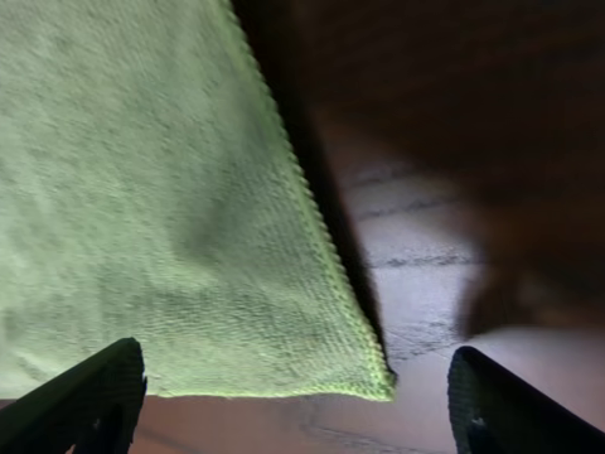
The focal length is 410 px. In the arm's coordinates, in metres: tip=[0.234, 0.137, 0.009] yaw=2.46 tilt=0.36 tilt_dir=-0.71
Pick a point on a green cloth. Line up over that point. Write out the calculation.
Green cloth: at (110, 220)
Going straight down, the gripper lands at: (324, 317)
Offset right in the image ≈ -0.075 m
Offset up in the image ≈ 0.018 m
Image right, in the arm's axes = (cos(yaw), sin(yaw)) = (cos(2.46), sin(2.46)) = (-0.777, 0.630)
Image up, in the arm's axes = (-sin(yaw), cos(yaw)) = (-0.630, -0.777)
Move = offset right · image right + offset up · image up = -0.075 · (-0.777, 0.630) + 0.018 · (-0.630, -0.777) = (0.047, -0.061) m
New position = tip + move = (0.234, 0.137) + (0.047, -0.061) = (0.281, 0.076) m
Distance to move = √(0.047² + (-0.061)²) = 0.077 m
Lined up before moving (within 0.02 m)? 0.077 ≥ 0.02, so no
